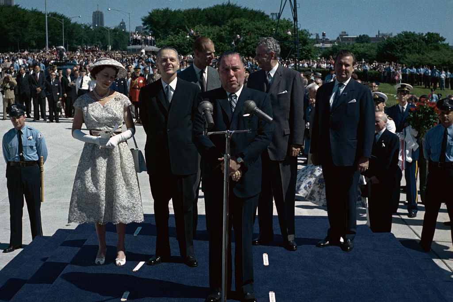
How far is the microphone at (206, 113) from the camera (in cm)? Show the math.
Edges: (206, 100), (207, 129)
Actual size parallel to the image plane ~ 22.0 cm
Size in pixels = sqrt((207 - 206)**2 + (129 - 100)**2) = 29 px
Focal length ~ 540 px
Depth = focal length * actual size / size in pixels = 540 * 22.0 / 29 = 409.7 cm
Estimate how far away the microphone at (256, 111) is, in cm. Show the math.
Edges: (243, 106), (272, 118)
Actual size parallel to the image plane ~ 24.1 cm
Size in pixels = sqrt((272 - 243)**2 + (118 - 106)**2) = 31 px
Depth = focal length * actual size / size in pixels = 540 * 24.1 / 31 = 419.8 cm
